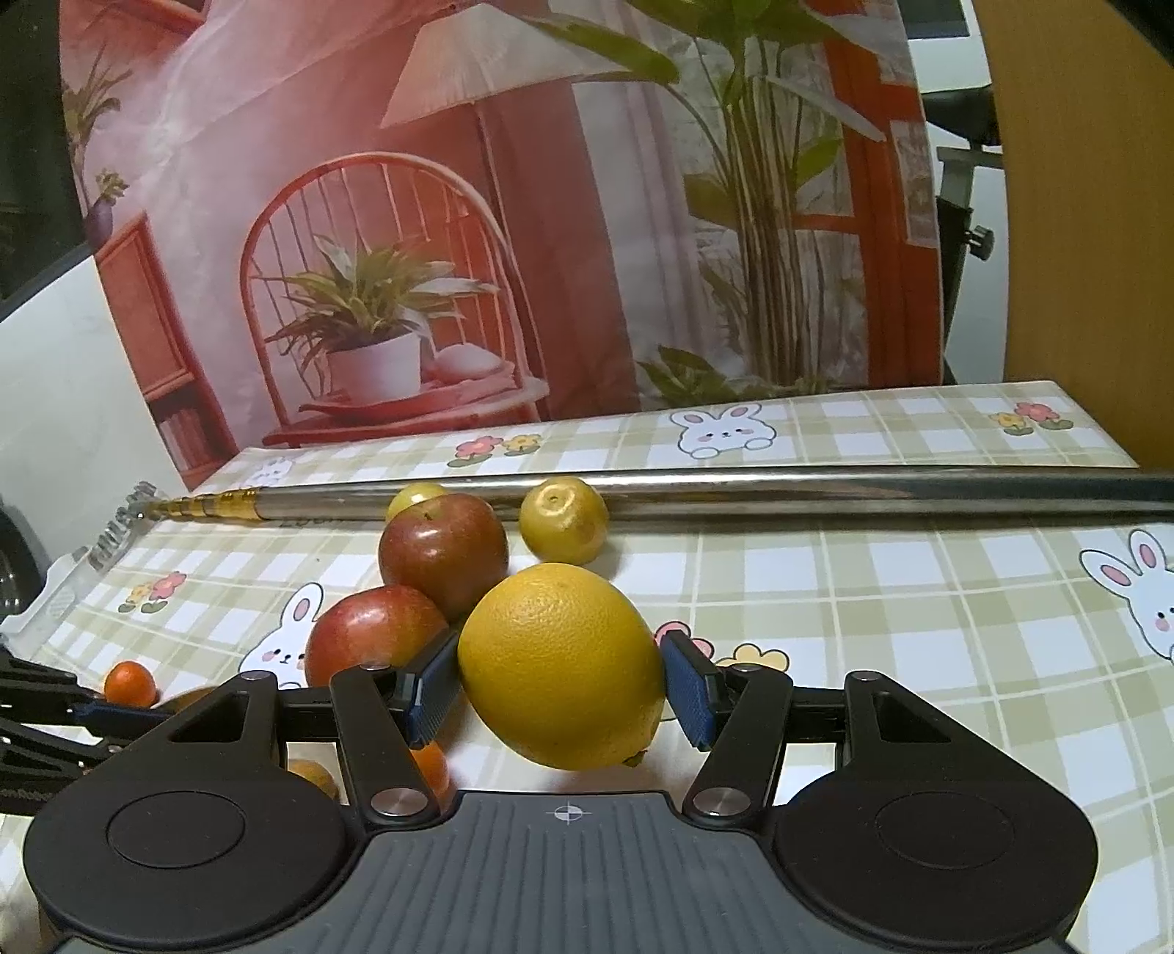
Suppose a leash fixed at the camera lets a toy go as far as the dark red apple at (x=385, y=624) at most. Could the toy get to the lemon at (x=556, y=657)? Answer: yes
Someone ordered these by distance from the lens, farthest first: the lemon, then the dark red apple. Is that correct or wrong? Answer: wrong
If the goal is to get the dark red apple nearer the photo's vertical midline, should I tap its left or right side? Answer: left
Which image direction, right or left, takes a centred tool away from the dark red apple? Answer: right
